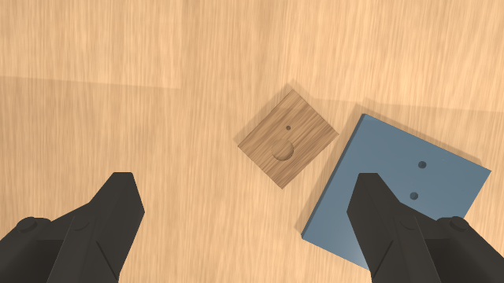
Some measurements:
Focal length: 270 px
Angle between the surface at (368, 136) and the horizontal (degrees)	0 deg
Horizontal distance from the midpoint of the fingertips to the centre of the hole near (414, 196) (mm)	196 mm
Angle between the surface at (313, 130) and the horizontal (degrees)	0 deg
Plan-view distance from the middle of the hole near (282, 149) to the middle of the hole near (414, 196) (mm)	170 mm
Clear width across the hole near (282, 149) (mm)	28 mm
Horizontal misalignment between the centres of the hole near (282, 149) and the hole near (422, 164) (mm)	169 mm
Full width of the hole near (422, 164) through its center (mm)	10 mm
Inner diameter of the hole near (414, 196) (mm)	10 mm
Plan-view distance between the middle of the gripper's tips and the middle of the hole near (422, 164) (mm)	193 mm
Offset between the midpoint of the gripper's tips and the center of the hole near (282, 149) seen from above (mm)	27 mm
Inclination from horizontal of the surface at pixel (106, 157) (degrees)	0 deg
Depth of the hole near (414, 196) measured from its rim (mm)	7 mm
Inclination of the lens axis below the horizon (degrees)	83 deg
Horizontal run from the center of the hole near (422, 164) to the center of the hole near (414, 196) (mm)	40 mm
